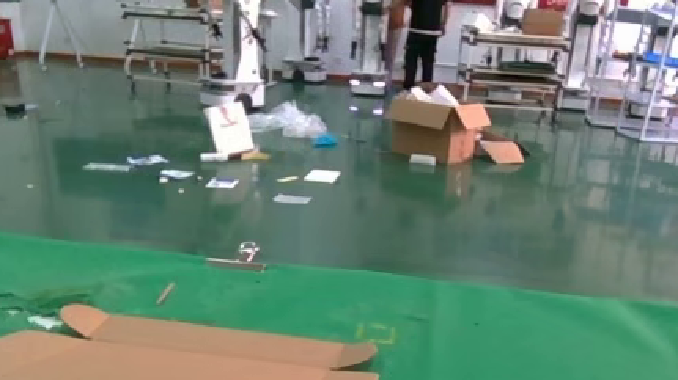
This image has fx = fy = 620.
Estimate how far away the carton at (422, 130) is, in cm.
427.3
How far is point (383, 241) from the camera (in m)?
2.928
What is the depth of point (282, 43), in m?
5.808
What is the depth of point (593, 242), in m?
3.068
